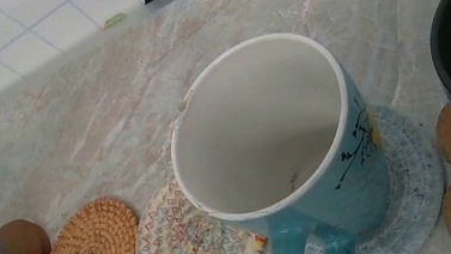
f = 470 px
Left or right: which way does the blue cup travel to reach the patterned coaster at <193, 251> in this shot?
left
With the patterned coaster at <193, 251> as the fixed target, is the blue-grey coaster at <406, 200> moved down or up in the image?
down
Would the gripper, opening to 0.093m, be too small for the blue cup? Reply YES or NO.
NO
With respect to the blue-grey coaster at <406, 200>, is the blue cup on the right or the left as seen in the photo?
left
